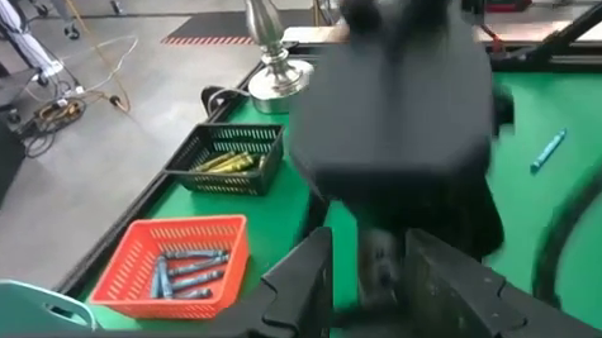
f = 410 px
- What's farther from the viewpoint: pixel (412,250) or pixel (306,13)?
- From the camera's viewpoint, the farther of pixel (412,250) and pixel (306,13) is pixel (306,13).
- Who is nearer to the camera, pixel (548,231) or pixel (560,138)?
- Between pixel (548,231) and pixel (560,138), the lens is nearest to pixel (548,231).
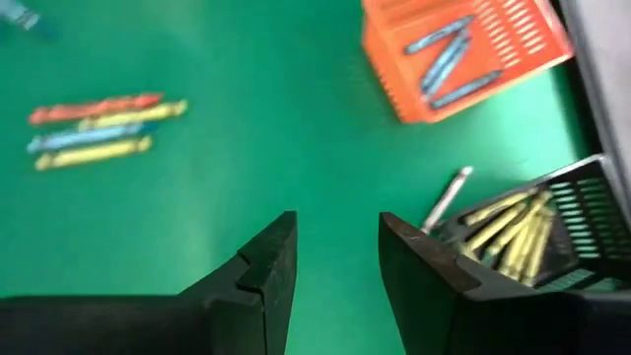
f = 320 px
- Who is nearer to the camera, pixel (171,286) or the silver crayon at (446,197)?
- Between pixel (171,286) and the silver crayon at (446,197), the lens is nearest to pixel (171,286).
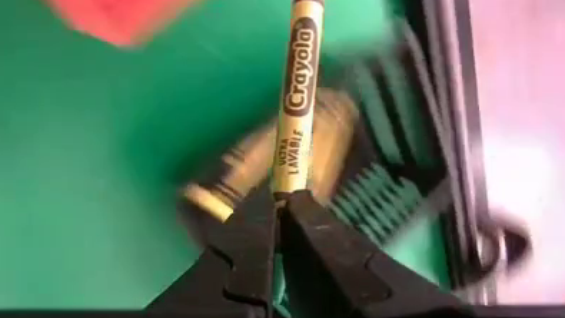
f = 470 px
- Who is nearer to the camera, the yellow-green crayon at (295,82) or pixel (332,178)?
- Between the yellow-green crayon at (295,82) and pixel (332,178), the lens is nearest to the yellow-green crayon at (295,82).
